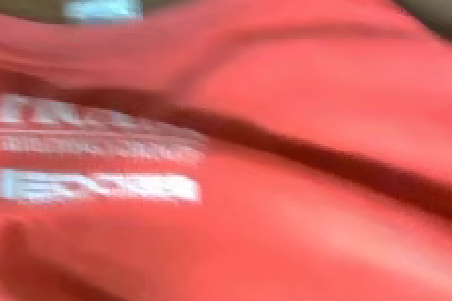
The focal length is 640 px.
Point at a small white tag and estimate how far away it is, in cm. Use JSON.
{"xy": [114, 6], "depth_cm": 31.6}
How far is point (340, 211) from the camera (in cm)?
29.3
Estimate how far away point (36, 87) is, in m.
0.326
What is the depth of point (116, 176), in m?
0.305
